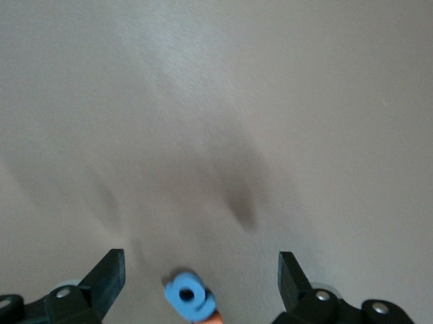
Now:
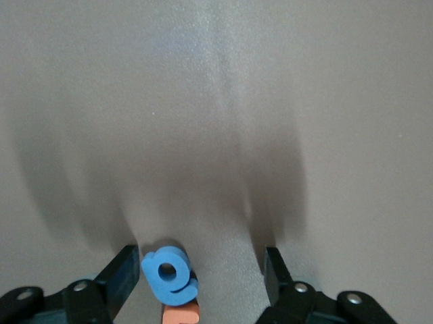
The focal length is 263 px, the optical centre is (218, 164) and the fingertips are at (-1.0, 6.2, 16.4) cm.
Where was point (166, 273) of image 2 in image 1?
[186, 296]
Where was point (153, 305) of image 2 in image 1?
out of view
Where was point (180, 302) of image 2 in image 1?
[203, 315]
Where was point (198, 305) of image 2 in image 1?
[220, 313]
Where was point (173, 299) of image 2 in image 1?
[197, 315]
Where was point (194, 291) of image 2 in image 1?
[212, 304]
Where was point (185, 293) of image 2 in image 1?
[206, 308]
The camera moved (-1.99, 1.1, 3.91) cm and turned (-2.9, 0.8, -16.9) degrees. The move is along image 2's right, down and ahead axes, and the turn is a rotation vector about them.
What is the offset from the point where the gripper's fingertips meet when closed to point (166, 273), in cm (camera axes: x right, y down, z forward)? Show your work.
In image 1: (186, 296)
Lens distortion: small
Corrected for the turn = (186, 296) rotated by (2.9, -0.8, 16.9) degrees = (149, 265)
Parallax in x = 149 - 166 = -17 px
Pixels from centre = 149 - 218 = -69 px
Depth = (focal length · move right - pixels from centre · move ahead) / parallax = (263 · (-1.99) - (-69) · 3.91) / (-17) = (-523.37 - (-269.79)) / (-17) = -253.58 / (-17) = 14.9 cm
Right of the camera = (x - centre x) · depth / focal length = (166 - 218) · 14.9 / 263 = -2.9 cm
Down from the camera = (y - centre y) · depth / focal length = (273 - 164) · 14.9 / 263 = 6.2 cm
Offset = (right, down, depth) - fingertips = (-2.9, 6.2, 14.9) - (-1.0, 6.2, 16.4) = (-1.9, 0.0, -1.5) cm
Between the fingers? yes
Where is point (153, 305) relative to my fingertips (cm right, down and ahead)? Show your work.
In image 1: out of view, so can't triangulate
Estimated depth ≈ 15.4 cm
Right of the camera = (x - centre x) · depth / focal length = (153 - 218) · 15.4 / 263 = -3.8 cm
Down from the camera = (y - centre y) · depth / focal length = (305 - 164) · 15.4 / 263 = 8.3 cm
Offset = (right, down, depth) - fingertips = (-3.8, 8.3, 15.4) - (-1.0, 6.2, 16.4) = (-2.8, 2.1, -1.0) cm
Between the fingers? no
